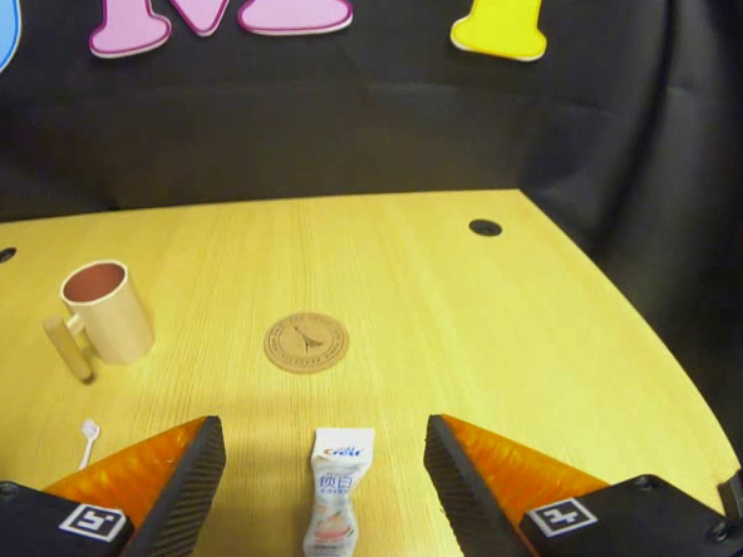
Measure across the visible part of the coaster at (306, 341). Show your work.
Real size ≈ 9.2 cm
Opposite edges: (262, 343), (348, 343)
Apparent size = 348 − 262 = 86 px
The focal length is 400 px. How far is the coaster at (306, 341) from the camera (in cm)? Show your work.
Depth = focal length × real size / apparent size = 400 × 9.2 / 86 = 42.8 cm
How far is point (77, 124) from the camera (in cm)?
53.6
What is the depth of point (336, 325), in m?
0.44
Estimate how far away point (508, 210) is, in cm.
65.0
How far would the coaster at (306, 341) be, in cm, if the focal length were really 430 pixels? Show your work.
Depth = focal length × real size / apparent size = 430 × 9.2 / 86 = 46.0 cm
